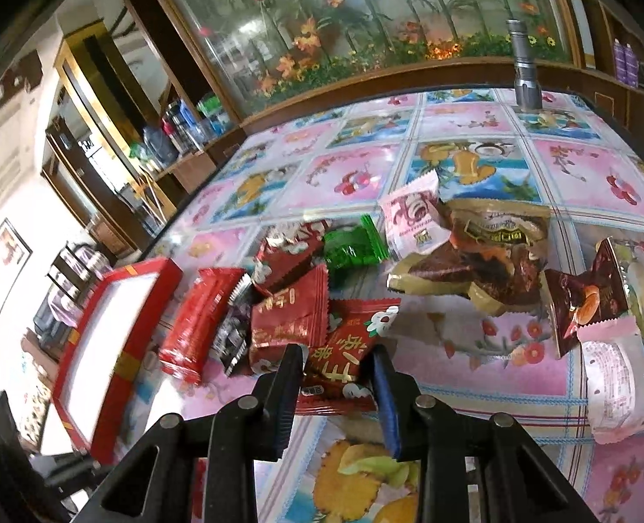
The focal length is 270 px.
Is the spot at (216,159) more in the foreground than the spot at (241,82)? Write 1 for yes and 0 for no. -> 0
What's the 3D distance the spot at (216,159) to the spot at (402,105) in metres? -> 1.325
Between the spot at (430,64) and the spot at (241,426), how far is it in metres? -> 1.287
